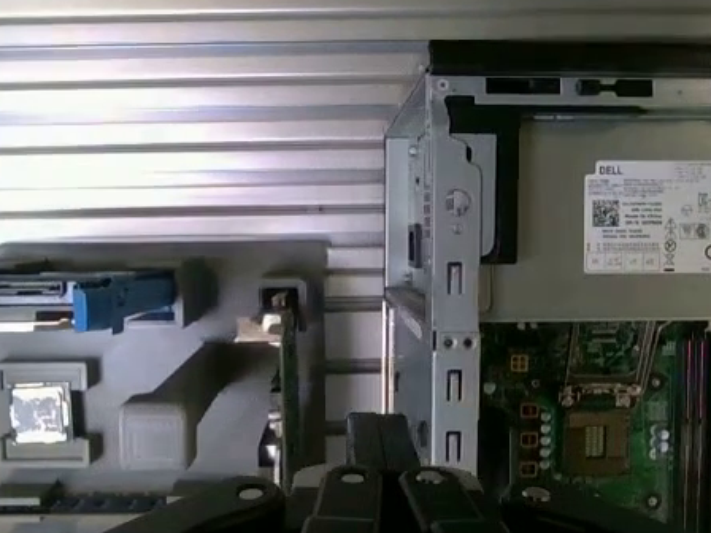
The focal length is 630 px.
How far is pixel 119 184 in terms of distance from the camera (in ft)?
1.26

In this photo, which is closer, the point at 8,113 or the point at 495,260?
the point at 495,260

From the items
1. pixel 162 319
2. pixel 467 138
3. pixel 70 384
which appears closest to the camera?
pixel 467 138

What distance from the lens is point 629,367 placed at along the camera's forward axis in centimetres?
38.8

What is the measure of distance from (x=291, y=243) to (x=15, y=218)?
17.3 centimetres

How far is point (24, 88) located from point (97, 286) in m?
0.21

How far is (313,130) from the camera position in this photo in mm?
387

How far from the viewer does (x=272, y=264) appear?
1.270 feet

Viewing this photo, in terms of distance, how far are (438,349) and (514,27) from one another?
253mm

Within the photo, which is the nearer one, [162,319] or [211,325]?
[162,319]

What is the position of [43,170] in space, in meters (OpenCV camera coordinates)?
(-0.194, -0.060, 0.381)

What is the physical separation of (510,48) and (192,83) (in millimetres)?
225

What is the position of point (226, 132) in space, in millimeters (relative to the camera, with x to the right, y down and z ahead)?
(-80, -83, 385)

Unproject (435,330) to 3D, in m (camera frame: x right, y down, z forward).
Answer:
(0.028, 0.023, 0.223)

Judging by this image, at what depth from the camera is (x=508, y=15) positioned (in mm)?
389

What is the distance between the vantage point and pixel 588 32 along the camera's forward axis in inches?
15.40

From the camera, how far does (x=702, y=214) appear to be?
24.1 centimetres

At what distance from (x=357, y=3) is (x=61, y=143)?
20.3cm

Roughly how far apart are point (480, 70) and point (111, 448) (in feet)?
1.02

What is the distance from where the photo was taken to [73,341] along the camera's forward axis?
0.38 m

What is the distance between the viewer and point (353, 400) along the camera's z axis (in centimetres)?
39.7

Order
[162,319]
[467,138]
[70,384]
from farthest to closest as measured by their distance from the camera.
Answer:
1. [70,384]
2. [162,319]
3. [467,138]

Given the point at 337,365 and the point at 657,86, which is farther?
the point at 337,365
